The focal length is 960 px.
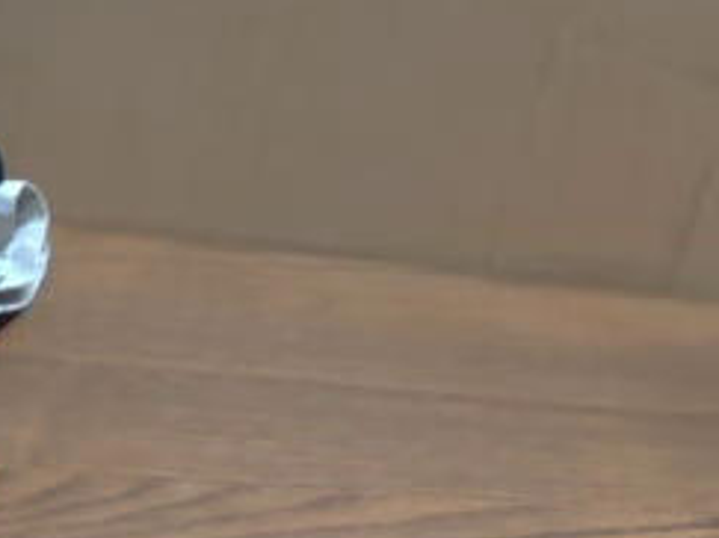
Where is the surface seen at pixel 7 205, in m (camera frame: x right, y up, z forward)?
(-0.178, 0.032, 0.488)

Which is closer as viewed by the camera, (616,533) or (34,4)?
(616,533)

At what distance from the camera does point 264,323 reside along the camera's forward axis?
1.766ft

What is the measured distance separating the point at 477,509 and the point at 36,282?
261 millimetres

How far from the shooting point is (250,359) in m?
0.500

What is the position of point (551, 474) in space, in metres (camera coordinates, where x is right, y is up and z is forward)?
(0.092, -0.099, 0.455)

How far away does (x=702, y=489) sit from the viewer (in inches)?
18.51

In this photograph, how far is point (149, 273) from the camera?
22.38 inches

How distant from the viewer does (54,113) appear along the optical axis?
0.578 m

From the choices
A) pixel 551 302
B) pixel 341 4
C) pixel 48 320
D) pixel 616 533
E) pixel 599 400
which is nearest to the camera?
pixel 616 533

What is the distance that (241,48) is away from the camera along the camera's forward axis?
58.1cm

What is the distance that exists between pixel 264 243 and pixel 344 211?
57 millimetres

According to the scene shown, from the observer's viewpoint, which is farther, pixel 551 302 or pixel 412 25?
pixel 551 302

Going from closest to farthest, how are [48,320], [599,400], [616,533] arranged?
[616,533] → [48,320] → [599,400]

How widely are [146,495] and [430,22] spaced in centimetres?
34.4

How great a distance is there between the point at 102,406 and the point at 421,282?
260 mm

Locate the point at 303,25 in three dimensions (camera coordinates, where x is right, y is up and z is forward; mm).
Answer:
(-34, 142, 581)

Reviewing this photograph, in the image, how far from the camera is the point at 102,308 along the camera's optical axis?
51.5 centimetres

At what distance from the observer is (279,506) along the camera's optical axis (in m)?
0.393

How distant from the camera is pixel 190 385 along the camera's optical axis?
464mm

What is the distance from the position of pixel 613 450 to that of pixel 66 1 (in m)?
0.387

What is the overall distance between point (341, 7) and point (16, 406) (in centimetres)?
30.2
